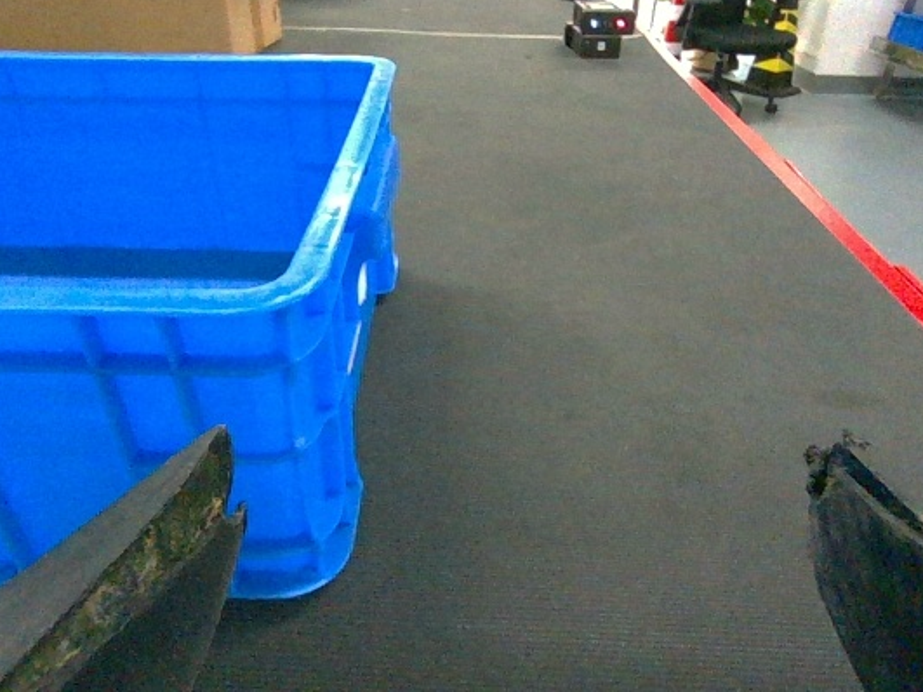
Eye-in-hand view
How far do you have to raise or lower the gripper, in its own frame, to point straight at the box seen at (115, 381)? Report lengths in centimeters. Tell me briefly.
Go 8.2 cm down.

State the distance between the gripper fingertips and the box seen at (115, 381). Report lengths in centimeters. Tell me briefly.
The box seen at (115, 381) is 19.6 cm away.

